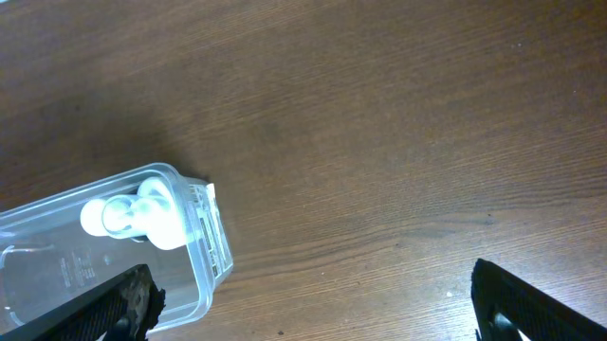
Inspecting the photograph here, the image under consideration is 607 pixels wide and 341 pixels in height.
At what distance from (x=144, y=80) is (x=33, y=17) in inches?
7.09

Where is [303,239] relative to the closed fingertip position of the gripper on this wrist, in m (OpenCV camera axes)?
(0.003, 0.041, 0.242)

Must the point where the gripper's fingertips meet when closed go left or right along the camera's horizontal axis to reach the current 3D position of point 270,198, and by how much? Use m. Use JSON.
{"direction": "left", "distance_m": 0.033}

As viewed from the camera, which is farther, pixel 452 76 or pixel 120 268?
pixel 120 268

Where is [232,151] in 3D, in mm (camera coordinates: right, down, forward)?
(-77, -21, 351)

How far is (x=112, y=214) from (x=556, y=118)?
16.78 inches

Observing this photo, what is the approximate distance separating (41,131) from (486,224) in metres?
0.53

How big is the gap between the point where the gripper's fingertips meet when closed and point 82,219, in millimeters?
230

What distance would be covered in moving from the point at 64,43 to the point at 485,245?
548mm

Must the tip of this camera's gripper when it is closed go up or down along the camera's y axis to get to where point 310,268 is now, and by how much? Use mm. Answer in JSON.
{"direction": "down", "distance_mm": 73}

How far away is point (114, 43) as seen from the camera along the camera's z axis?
0.38m

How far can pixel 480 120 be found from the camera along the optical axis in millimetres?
322

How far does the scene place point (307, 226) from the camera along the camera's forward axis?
337mm

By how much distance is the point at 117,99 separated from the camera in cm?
37.1

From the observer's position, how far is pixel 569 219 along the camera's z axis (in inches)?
12.07

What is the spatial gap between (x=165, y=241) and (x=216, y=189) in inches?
3.96

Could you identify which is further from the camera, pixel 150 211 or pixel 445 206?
pixel 445 206

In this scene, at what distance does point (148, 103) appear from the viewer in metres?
0.37

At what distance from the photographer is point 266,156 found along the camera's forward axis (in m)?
0.35

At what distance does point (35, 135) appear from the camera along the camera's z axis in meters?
0.38

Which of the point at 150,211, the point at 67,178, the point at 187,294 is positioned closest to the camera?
the point at 150,211

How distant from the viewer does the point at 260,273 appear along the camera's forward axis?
0.34 meters

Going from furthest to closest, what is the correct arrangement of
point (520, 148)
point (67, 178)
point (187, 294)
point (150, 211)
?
point (67, 178) → point (187, 294) → point (520, 148) → point (150, 211)

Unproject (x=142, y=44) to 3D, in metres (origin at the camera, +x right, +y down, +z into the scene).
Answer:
(-0.192, -0.153, 0.372)

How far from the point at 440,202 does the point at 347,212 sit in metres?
0.10

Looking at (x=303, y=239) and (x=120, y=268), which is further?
(x=120, y=268)

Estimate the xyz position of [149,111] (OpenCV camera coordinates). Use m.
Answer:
(-0.180, -0.069, 0.365)
